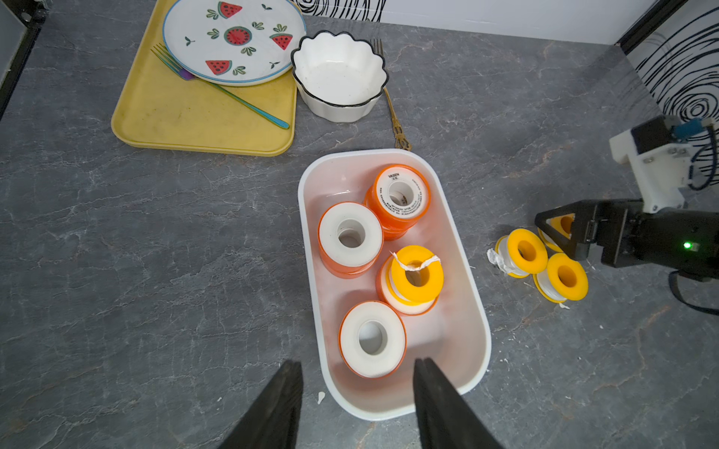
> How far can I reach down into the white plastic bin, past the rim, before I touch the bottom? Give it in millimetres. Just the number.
63
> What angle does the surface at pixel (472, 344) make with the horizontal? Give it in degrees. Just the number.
83
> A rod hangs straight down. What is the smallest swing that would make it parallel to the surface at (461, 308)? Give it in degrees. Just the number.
8
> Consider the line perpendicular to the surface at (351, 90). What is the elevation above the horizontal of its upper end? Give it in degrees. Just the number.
88
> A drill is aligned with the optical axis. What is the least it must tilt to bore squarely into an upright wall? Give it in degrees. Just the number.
66
